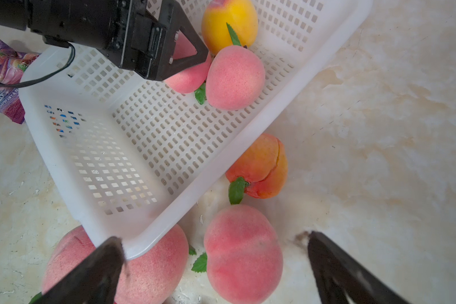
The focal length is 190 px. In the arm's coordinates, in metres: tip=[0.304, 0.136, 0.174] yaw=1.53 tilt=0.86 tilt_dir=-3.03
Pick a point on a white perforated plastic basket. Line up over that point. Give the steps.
White perforated plastic basket: pixel (136, 149)
Going straight down, the gripper lands at: (232, 234)
Error right in the image ≈ -0.149 m
Error up in the image ≈ 0.104 m
Image right, in the arm's axes = (cos(yaw), sin(yaw)) = (cos(1.53), sin(1.53)) = (0.041, 0.999)
Image up, in the arm's axes = (-sin(yaw), cos(yaw)) = (-0.999, 0.041)
Move = error right × image right + error up × image up = -0.149 × (0.041, 0.999) + 0.104 × (-0.999, 0.041) = (-0.110, -0.145) m
New position = tip + move = (0.304, 0.136) + (-0.110, -0.145) = (0.194, -0.009) m
Distance to move = √((-0.110)² + (-0.145)²) = 0.182 m
Lined up before moving (within 0.02 m)? 0.182 ≥ 0.02, so no
